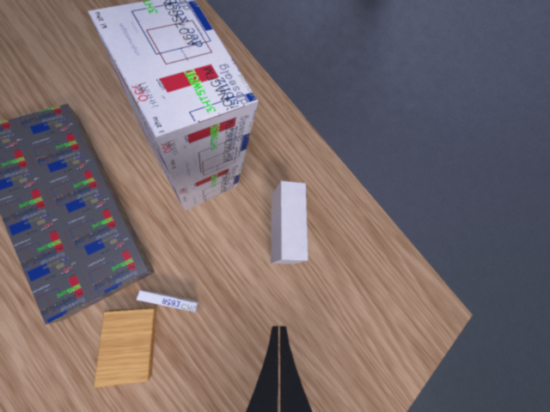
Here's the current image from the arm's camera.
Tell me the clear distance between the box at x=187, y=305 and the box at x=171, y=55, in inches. About 4 in
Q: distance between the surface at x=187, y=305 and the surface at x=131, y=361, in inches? About 3 in
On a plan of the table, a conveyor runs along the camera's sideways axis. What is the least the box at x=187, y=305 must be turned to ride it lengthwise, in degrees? About 12°
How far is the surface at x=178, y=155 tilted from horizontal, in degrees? About 90°
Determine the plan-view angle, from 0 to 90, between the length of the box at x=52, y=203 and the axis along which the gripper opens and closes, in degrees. About 59°
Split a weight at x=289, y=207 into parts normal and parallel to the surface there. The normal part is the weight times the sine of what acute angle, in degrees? About 90°
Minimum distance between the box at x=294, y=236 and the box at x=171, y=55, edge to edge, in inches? About 2 in
